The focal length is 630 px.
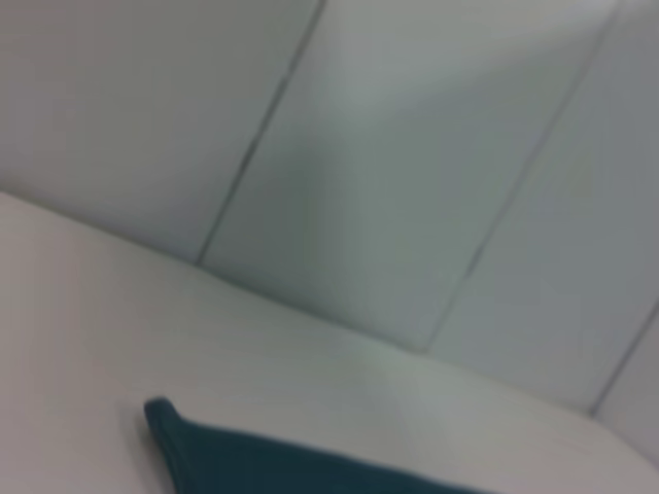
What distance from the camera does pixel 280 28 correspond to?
2.640 feet

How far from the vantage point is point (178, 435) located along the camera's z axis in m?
0.454

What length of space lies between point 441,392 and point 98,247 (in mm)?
498

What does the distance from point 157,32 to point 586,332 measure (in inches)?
33.60

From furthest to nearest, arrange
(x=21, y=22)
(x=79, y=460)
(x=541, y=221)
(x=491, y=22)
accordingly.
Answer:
(x=541, y=221) > (x=491, y=22) > (x=21, y=22) > (x=79, y=460)

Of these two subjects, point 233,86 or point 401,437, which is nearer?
point 401,437

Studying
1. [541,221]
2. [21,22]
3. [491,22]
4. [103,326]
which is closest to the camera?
[103,326]

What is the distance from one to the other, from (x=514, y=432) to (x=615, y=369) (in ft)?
1.323

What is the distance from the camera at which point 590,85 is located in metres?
0.942

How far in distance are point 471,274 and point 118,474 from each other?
0.720 meters

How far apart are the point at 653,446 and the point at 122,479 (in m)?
0.972

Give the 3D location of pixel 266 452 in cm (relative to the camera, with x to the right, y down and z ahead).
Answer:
(-4.5, 15.9, 49.7)

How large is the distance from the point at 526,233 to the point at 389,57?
0.367 metres

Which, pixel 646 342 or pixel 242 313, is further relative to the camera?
pixel 646 342

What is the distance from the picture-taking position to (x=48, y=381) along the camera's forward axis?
45.7 centimetres

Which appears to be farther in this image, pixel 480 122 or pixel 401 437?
pixel 480 122

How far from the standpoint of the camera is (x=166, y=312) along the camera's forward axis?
27.07 inches

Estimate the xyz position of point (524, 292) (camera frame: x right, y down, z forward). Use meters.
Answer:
(0.335, 0.070, 1.048)

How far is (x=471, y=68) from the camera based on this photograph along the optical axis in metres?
0.883

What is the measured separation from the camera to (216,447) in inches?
18.63

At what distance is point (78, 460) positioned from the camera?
38.8cm

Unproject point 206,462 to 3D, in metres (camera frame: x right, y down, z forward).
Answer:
(-0.082, 0.150, 0.447)

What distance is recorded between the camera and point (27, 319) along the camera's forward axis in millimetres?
529
